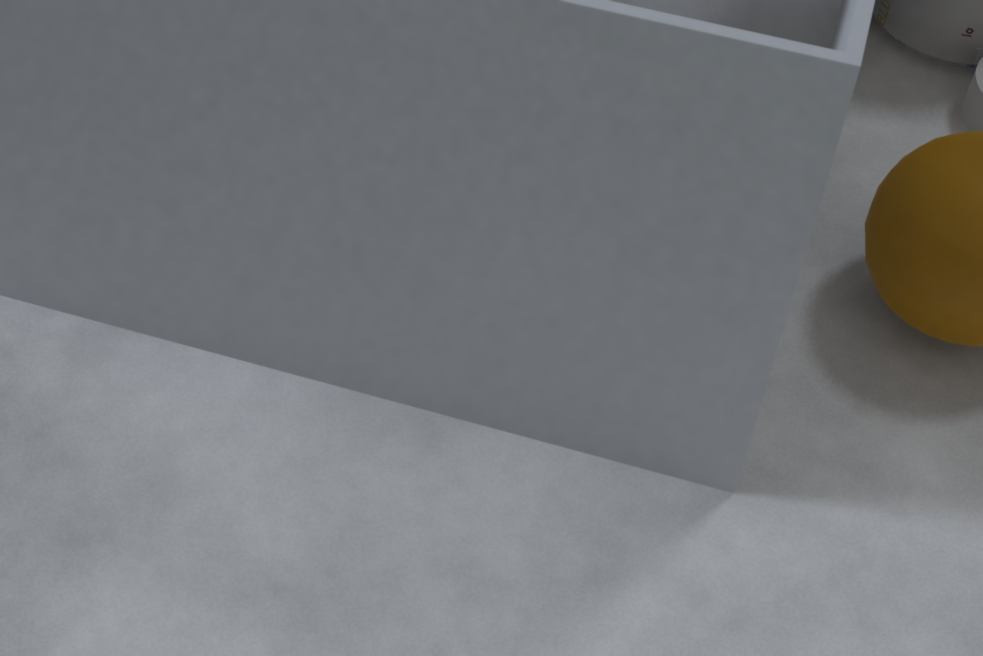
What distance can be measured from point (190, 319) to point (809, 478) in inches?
8.14

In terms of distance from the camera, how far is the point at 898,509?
46.2cm

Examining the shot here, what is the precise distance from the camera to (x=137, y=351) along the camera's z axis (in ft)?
1.609

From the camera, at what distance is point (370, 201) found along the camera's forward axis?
16.36 inches

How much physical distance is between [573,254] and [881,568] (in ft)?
0.458

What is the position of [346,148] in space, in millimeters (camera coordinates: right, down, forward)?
(-40, -49, 403)

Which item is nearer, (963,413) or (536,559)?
(536,559)

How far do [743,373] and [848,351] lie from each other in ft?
0.318

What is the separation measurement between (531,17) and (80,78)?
0.140 m

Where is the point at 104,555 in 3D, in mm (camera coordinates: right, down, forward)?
(-115, 68, 438)

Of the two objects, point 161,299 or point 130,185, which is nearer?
point 130,185

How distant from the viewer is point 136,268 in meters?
0.470

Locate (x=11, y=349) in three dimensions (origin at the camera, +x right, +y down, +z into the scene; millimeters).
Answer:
(-159, 7, 489)

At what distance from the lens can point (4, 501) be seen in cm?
44.9

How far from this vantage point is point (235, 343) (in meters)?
0.484

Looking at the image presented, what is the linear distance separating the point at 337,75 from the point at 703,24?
0.099m

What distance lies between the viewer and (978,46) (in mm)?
594

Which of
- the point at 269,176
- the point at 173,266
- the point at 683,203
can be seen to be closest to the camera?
the point at 683,203

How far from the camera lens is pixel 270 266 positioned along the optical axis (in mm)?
449

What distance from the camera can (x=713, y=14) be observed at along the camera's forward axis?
62.1cm

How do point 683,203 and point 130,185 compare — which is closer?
point 683,203

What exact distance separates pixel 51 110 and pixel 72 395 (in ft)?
0.323

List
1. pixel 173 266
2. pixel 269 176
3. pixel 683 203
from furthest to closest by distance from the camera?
pixel 173 266
pixel 269 176
pixel 683 203
